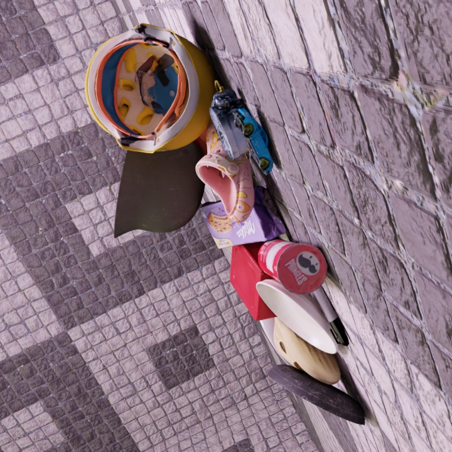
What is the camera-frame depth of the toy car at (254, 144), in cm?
82.0
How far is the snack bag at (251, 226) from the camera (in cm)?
106.6
